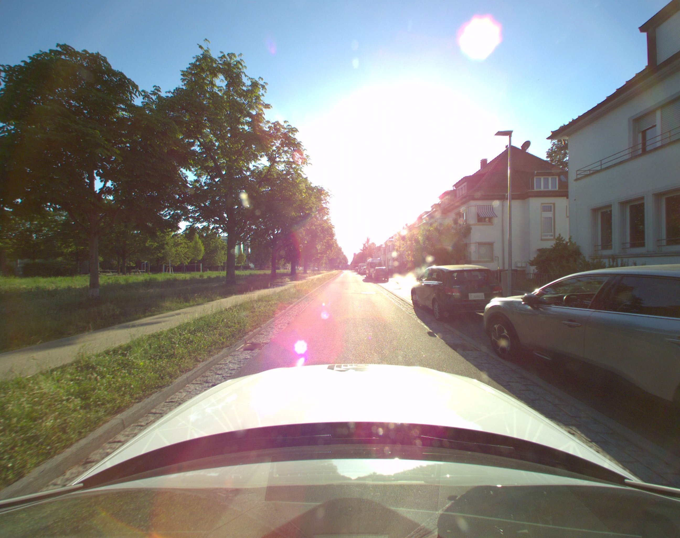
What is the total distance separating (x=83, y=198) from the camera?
259 inches

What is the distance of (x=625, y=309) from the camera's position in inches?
99.0

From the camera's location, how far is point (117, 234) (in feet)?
130

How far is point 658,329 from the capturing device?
223cm

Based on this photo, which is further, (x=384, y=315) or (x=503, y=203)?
(x=503, y=203)

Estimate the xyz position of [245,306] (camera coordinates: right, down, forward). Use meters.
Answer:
(-3.17, 1.24, 8.11)

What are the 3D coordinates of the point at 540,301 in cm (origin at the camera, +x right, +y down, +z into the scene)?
(270, 47, 351)

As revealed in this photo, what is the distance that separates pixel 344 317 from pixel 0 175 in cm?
881

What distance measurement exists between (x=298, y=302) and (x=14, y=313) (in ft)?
25.7

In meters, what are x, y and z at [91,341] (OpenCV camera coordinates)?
(-4.61, 1.32, 4.63)

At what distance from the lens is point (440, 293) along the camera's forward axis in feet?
23.1

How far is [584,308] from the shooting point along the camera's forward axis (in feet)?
9.55

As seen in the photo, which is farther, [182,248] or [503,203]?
[182,248]

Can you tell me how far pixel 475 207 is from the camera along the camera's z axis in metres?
20.9

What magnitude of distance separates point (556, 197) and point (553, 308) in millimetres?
22705

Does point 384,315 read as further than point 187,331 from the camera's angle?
Yes

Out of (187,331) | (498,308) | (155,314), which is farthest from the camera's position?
(155,314)

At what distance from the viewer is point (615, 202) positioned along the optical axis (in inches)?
340

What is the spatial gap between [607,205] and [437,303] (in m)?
7.40

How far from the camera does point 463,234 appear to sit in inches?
858

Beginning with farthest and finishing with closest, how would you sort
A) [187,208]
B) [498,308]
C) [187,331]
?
[187,208] → [187,331] → [498,308]

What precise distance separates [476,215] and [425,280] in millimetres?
15237

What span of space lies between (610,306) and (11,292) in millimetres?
15670
